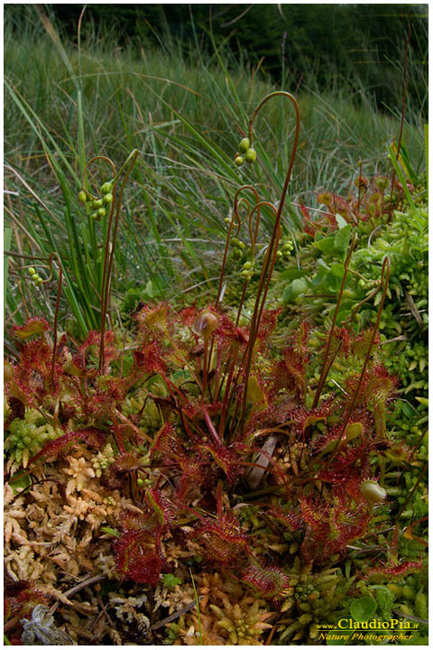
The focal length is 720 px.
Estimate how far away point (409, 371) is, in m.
0.264
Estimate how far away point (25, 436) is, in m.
0.241
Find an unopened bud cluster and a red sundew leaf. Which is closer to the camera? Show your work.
Unopened bud cluster: at (98, 201), depth ~ 20.6 cm
Red sundew leaf: at (68, 438), depth ~ 22.8 cm
Comparison: 20.6 < 22.8
Closer: unopened bud cluster
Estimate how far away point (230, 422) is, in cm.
24.2
